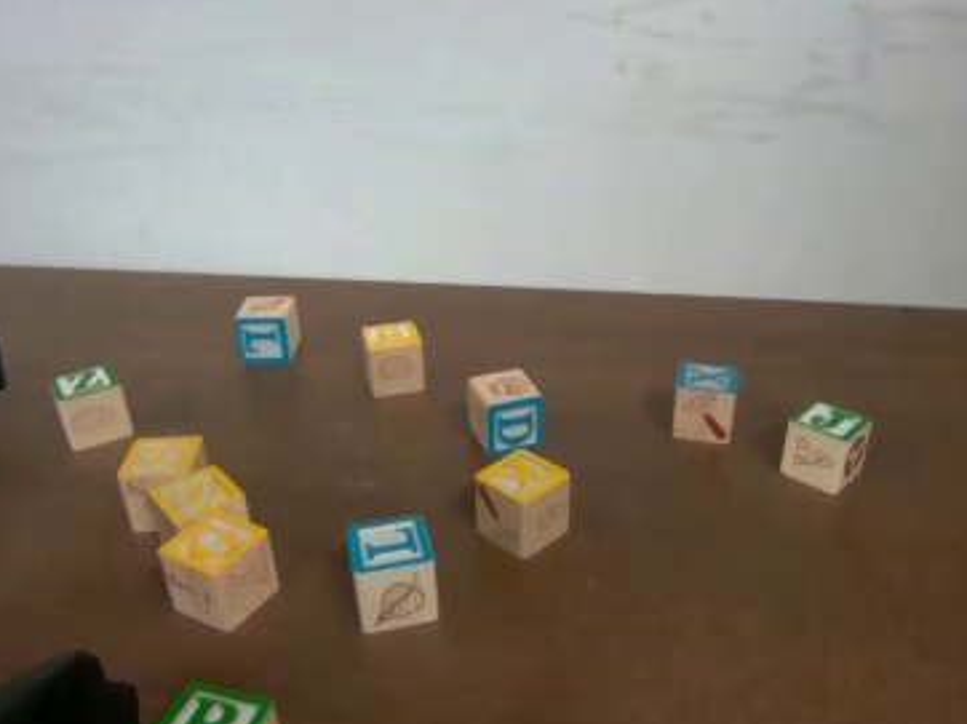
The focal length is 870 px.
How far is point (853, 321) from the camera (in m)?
0.580
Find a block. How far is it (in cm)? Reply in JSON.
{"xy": [524, 482], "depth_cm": 36.9}
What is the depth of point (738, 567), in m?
0.367
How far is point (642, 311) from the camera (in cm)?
59.4
